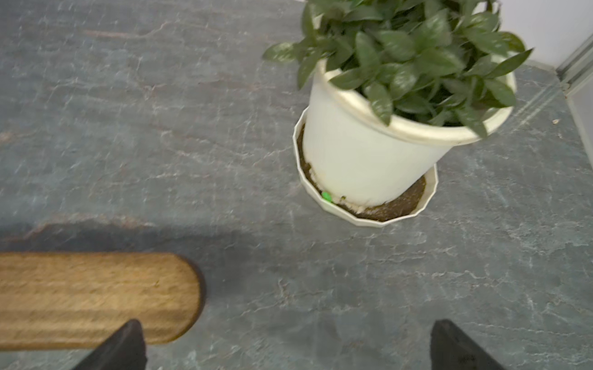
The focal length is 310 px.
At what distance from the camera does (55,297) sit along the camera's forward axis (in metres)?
0.175

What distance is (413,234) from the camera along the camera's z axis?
1.087 feet

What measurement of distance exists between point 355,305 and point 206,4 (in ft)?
1.461

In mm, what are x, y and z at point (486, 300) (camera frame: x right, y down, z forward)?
(185, 105, 313)

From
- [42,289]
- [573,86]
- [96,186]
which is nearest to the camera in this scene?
[42,289]

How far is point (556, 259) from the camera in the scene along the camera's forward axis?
13.76 inches

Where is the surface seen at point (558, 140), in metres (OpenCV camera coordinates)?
(0.370, -0.060, 0.445)

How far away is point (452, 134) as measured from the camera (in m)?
0.200

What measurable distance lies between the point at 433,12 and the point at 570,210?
344 millimetres

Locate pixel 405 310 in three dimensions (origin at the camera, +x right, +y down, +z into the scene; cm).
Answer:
(10.0, 10.7, 29.5)

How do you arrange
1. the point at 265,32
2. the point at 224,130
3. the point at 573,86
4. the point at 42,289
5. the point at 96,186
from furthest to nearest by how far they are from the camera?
the point at 573,86 → the point at 265,32 → the point at 224,130 → the point at 96,186 → the point at 42,289

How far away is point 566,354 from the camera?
0.303 meters

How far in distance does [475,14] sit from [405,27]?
0.149 feet

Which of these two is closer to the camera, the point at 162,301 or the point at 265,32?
the point at 162,301

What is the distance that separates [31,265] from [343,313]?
0.767 ft

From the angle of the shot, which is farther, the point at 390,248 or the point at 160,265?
the point at 390,248

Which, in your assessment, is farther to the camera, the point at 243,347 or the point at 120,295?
the point at 243,347

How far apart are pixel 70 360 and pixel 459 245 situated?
36.5cm

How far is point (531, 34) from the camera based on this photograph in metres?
0.504

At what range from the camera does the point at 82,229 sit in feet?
0.905

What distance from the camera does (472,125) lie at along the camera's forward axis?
18.6 cm

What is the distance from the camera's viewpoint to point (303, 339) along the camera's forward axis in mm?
268

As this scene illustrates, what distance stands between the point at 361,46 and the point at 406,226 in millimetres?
207
